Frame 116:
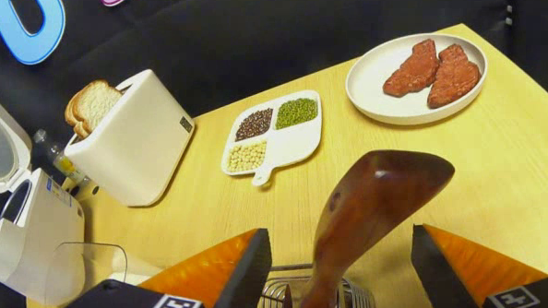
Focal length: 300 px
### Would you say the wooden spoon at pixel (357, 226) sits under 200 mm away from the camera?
Yes.

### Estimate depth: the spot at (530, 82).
249 mm.

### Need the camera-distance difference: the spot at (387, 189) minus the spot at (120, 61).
-519 mm.

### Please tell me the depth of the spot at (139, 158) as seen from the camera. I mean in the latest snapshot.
435 mm.

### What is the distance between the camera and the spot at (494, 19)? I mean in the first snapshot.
533 mm.

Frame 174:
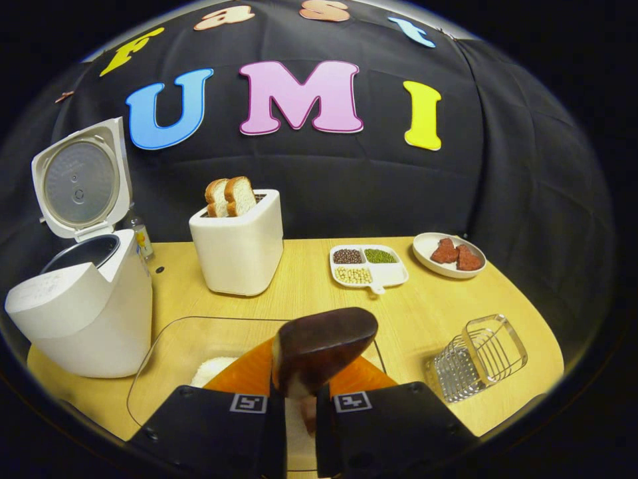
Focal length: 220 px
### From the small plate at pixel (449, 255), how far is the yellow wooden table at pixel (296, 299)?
384 mm.

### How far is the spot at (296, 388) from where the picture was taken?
67 mm.

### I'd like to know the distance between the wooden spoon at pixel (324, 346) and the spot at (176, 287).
427 mm.

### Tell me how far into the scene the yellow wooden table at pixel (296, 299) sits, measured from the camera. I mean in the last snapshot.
352 mm.

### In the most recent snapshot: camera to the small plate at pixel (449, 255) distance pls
456 mm.

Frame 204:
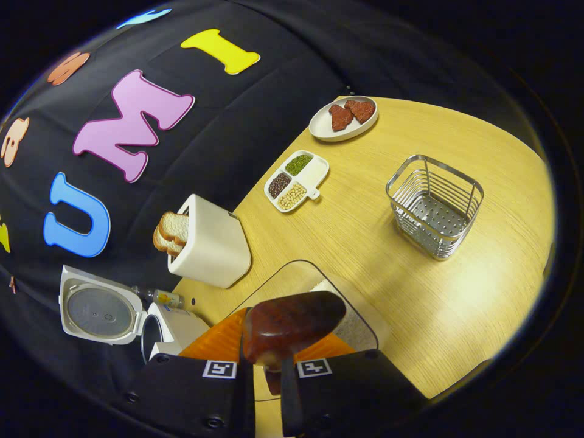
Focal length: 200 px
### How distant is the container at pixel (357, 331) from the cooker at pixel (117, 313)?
545 mm.

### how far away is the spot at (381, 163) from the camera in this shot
335 mm.

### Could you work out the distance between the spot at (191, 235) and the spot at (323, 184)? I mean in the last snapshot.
290 mm.

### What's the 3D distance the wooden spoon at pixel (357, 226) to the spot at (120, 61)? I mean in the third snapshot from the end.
697 mm.

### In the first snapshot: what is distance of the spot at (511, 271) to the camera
77 mm.

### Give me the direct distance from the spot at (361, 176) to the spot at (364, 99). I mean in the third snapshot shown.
276 mm.

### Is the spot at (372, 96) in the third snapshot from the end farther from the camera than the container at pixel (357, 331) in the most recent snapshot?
Yes.

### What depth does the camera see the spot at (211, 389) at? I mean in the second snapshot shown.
57 mm.

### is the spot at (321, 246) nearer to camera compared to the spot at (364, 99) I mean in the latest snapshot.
Yes.

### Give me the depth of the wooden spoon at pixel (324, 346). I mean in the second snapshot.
57 mm.

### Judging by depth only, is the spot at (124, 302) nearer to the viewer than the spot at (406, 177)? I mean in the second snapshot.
Yes.

